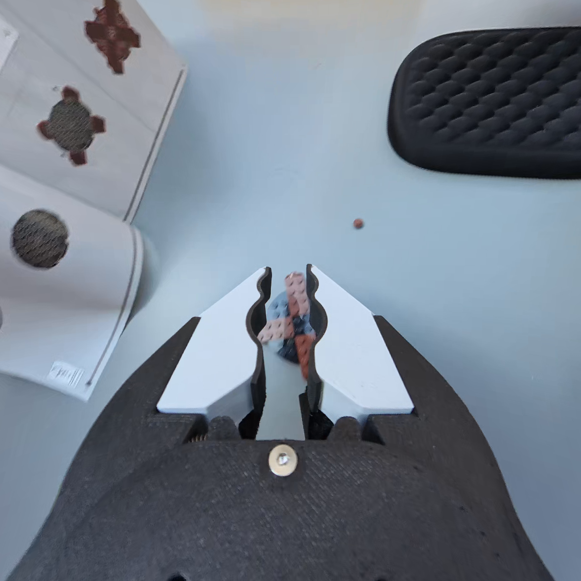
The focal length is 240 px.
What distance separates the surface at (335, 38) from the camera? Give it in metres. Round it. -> 0.25 metres.
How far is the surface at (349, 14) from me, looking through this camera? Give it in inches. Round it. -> 10 inches.
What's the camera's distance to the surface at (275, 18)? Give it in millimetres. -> 266 millimetres.
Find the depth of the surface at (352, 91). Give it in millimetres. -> 235 millimetres.
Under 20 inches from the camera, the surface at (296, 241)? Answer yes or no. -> Yes.
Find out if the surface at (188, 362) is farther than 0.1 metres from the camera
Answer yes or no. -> No.
